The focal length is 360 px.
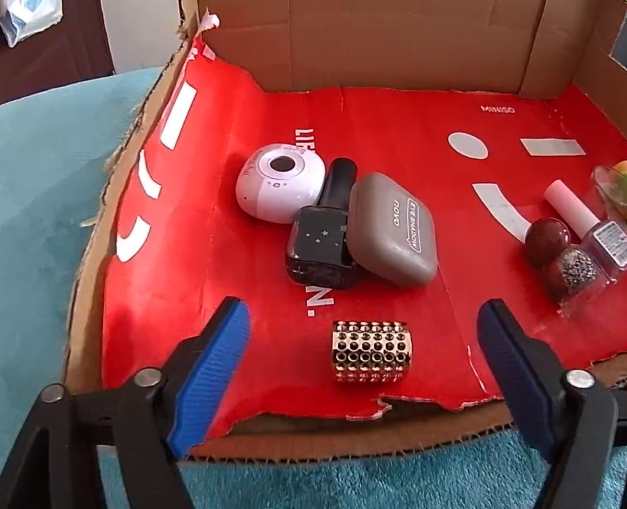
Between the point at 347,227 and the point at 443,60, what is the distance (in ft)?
0.67

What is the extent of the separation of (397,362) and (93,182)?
0.23m

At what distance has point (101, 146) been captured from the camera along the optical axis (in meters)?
0.25

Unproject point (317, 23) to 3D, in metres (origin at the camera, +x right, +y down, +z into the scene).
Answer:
(-0.001, -0.172, 0.233)

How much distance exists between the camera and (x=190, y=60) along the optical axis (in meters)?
0.20

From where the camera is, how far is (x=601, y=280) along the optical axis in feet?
0.46

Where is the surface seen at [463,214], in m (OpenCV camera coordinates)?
(0.088, -0.023, 0.201)

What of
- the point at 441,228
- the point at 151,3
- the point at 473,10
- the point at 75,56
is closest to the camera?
the point at 441,228

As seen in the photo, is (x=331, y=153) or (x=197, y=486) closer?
(x=197, y=486)

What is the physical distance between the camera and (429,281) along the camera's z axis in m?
0.16

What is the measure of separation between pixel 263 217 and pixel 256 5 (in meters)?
0.16

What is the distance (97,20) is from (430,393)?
148.5cm

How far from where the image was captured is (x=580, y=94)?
26.0cm

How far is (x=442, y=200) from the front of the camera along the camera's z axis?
208 mm

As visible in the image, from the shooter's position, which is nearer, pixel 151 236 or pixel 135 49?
pixel 151 236

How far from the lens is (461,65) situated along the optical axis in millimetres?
262

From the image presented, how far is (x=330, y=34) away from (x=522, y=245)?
0.21 metres

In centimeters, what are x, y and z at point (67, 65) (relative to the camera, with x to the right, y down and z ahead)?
(-79.9, -54.2, 83.3)

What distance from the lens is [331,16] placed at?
230mm

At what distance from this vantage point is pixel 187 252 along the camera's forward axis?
16.4 centimetres

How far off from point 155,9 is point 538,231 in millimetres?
1412

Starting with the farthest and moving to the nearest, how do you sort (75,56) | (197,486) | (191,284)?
1. (75,56)
2. (191,284)
3. (197,486)

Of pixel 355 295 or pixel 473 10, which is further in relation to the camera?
pixel 473 10
